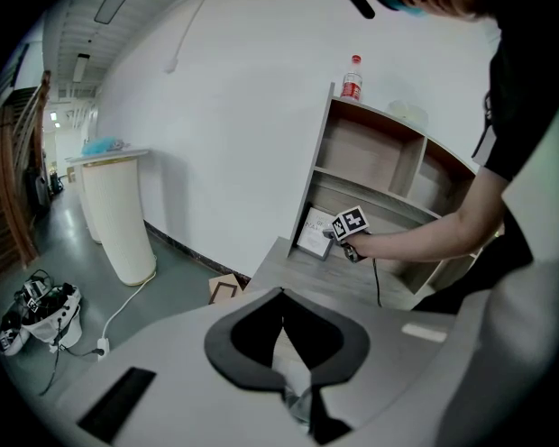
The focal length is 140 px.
distance from the surface at (394, 201) to the surface at (345, 179) is roughly 22.6 centimetres
distance from the surface at (177, 257) to the surface at (398, 226) is roughly 139.4 centimetres
distance from the surface at (249, 183) to the surface at (370, 241) is roughly 51.8 centimetres
The camera is separated from the surface at (177, 257) by 90.3 centimetres.
The camera is separated from the surface at (180, 280) by 75.2 centimetres.
Looking through the camera, the surface at (345, 179) is about 36.7 centimetres away.
The camera is separated from the surface at (398, 226) by 47.1 centimetres.
